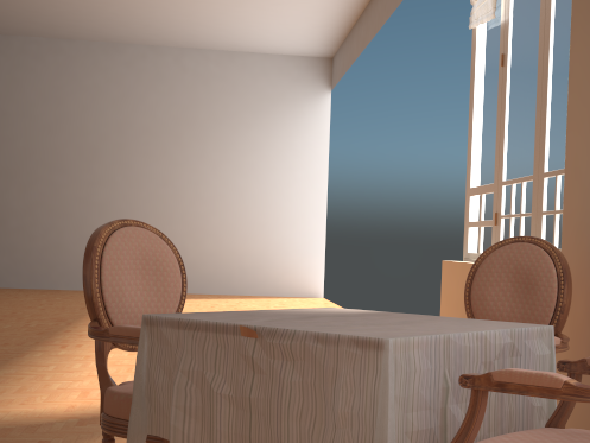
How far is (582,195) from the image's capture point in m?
3.58

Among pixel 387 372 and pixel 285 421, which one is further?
pixel 285 421

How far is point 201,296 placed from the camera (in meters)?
16.8

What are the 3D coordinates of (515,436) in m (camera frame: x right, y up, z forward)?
(0.53, -0.51, 2.46)

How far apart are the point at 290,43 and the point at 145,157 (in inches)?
119

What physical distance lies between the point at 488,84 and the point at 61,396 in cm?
335

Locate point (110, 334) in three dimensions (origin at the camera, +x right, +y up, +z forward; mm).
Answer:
(-518, -321, 3031)

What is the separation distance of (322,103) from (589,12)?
14.1 metres

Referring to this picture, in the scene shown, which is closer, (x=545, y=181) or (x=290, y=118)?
(x=545, y=181)

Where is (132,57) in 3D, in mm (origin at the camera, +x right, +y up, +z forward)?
(-2595, 2628, 17441)

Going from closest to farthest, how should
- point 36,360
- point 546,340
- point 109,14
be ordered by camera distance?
point 546,340 < point 36,360 < point 109,14

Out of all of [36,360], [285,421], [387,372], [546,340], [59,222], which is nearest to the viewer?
[387,372]

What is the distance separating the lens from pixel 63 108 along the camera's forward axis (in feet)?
56.9

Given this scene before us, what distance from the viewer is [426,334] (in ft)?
7.79

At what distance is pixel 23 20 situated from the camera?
16089 mm

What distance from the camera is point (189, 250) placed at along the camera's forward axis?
687 inches

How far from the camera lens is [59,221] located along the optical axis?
17304 millimetres

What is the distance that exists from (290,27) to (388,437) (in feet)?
44.8

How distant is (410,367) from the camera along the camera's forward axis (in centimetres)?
227

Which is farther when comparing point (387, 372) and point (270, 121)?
point (270, 121)

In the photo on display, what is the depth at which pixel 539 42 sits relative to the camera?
5829 mm

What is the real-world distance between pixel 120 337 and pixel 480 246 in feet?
14.1

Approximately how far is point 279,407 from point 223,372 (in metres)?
0.20
